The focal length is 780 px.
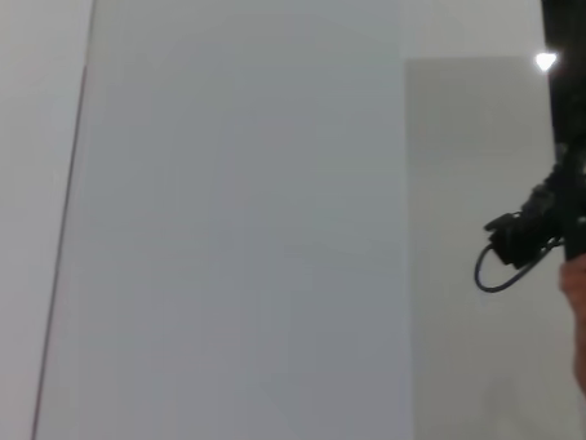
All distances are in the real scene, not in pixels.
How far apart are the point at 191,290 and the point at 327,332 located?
0.16 m

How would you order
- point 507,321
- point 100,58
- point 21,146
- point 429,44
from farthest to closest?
1. point 429,44
2. point 507,321
3. point 100,58
4. point 21,146

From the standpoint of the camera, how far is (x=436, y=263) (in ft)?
5.96

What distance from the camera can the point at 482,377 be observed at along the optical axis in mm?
1703

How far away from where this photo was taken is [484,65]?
200.8cm

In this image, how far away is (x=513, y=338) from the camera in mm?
1729

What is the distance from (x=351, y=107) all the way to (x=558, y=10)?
4326mm

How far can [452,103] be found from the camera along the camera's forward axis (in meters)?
1.98

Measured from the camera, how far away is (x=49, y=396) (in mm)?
842

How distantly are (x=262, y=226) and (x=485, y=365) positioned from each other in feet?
3.21

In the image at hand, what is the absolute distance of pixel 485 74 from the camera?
199.8cm

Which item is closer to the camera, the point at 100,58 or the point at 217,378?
the point at 217,378

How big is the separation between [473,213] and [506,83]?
37.3 cm

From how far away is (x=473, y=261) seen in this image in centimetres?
181.2

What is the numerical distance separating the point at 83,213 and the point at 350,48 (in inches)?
15.11

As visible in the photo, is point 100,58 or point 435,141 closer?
point 100,58

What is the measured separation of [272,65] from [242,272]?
0.27 metres

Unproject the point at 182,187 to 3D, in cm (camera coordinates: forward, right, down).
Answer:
(92.2, -12.9, -3.8)

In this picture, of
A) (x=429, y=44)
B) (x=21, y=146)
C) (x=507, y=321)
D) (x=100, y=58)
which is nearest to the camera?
(x=21, y=146)

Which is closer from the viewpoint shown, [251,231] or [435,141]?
[251,231]

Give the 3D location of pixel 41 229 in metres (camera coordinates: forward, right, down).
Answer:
(0.861, -0.272, 0.009)

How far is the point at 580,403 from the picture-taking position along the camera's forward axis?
1.67 meters

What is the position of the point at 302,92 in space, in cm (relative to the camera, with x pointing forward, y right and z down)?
(96.2, 1.2, -15.8)
